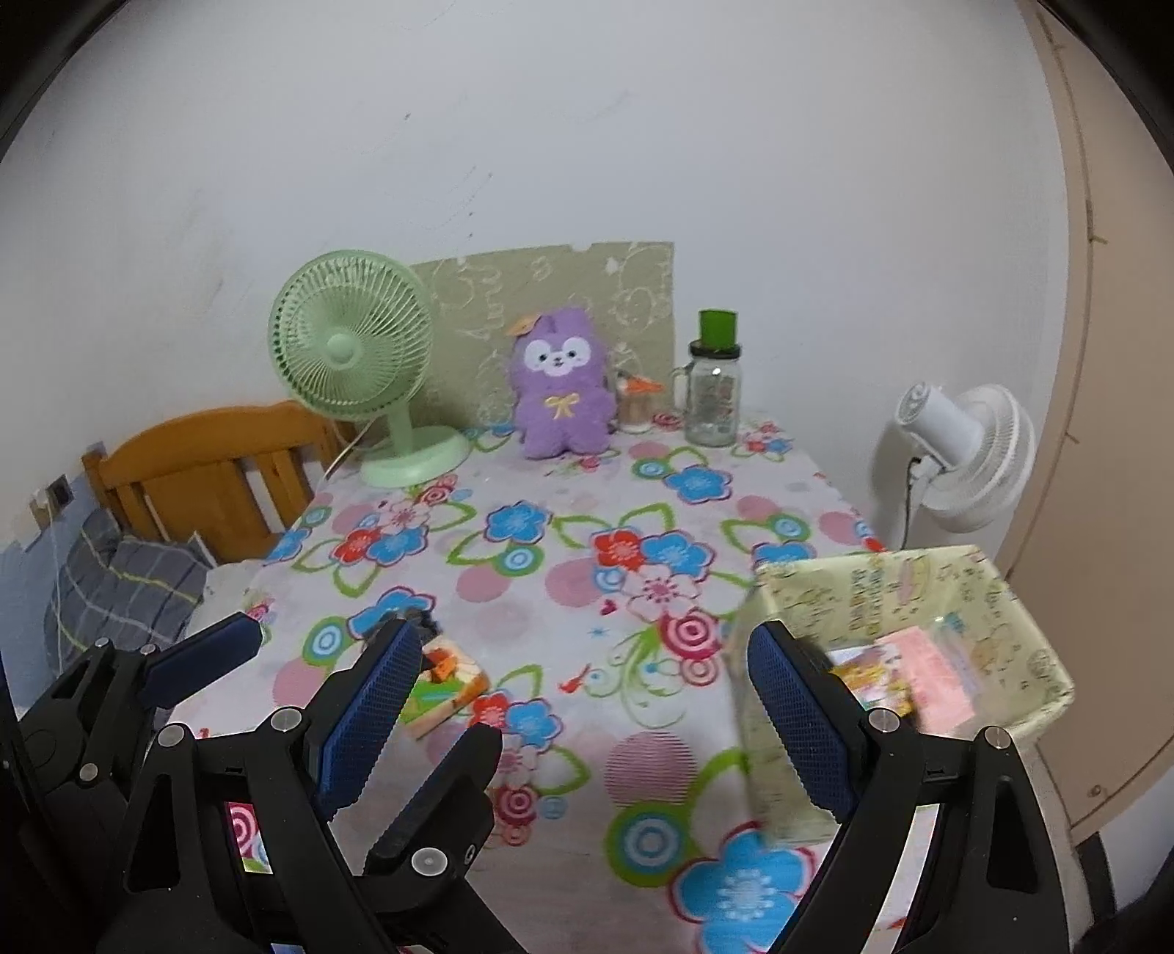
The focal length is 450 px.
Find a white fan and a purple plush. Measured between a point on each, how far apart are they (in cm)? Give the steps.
White fan: at (968, 439), depth ≈ 56.7 cm
Purple plush: at (564, 409), depth ≈ 60.1 cm
Offset in the image plane ≈ 69.2 cm
Depth offset = 60.1 - 56.7 = 3.4 cm
Distance = √(offset in the image plane² + depth offset²) = √(69.2² + 3.4²) = 69.3 cm
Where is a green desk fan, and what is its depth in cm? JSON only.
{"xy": [352, 316], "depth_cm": 43.0}
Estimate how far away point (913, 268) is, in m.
0.592
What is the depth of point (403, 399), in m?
0.529
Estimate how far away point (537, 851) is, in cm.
20.8
